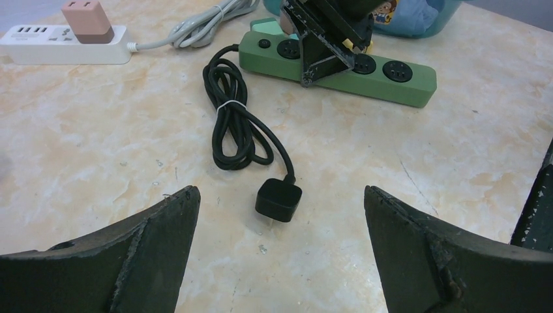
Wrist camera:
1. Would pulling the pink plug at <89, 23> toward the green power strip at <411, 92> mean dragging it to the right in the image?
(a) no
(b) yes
b
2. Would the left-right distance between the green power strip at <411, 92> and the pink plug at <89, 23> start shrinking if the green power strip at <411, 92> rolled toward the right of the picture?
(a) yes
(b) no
b
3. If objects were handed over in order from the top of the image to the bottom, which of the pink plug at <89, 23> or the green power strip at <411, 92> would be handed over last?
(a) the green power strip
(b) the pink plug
a
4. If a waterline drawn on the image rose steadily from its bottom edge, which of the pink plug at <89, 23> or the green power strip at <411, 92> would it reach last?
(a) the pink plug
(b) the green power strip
a
